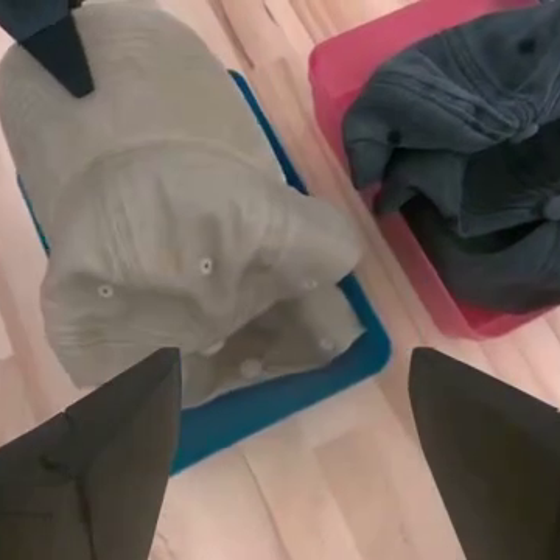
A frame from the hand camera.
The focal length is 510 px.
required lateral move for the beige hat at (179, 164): Left
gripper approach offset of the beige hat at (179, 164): 0.148 metres
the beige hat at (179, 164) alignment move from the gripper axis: 0.046 metres to the left / 0.025 metres up
